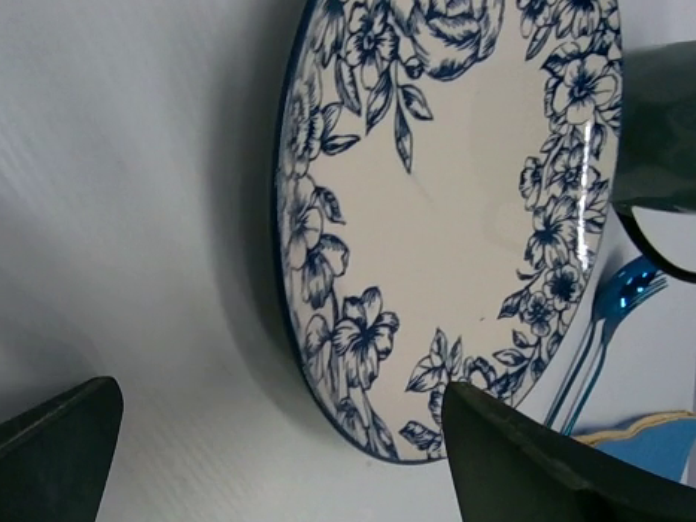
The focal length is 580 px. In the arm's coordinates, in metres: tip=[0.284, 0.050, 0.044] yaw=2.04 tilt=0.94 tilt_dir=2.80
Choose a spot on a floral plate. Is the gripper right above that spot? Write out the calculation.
Floral plate: pixel (449, 121)
Going straight down, the gripper lands at: (206, 360)
Gap right in the picture ≈ 0.103 m
Gap up in the picture ≈ 0.070 m
Picture right, in the arm's axes = (cos(yaw), sin(yaw)) = (cos(2.04), sin(2.04)) = (-0.452, 0.892)
Picture up, in the arm's axes = (-sin(yaw), cos(yaw)) = (-0.892, -0.452)
Move = gap right × picture right + gap up × picture up = 0.103 × (-0.452, 0.892) + 0.070 × (-0.892, -0.452) = (-0.109, 0.060) m
New position = tip + move = (0.284, 0.050) + (-0.109, 0.060) = (0.175, 0.110) m
Length of the move = √((-0.109)² + 0.060²) = 0.124 m
Lined up (within 0.02 m)? 0.124 ≥ 0.02, so no
